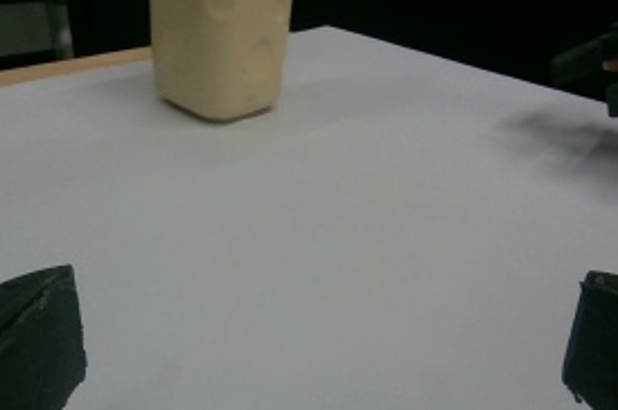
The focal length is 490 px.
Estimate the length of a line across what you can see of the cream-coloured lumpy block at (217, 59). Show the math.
Physical size: about 9.7 cm
Endpoints: (154, 59), (283, 59)
Apparent size = 283 - 154 = 129 px
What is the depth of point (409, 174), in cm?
33.9
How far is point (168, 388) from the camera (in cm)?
17.9
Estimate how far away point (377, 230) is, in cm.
27.8
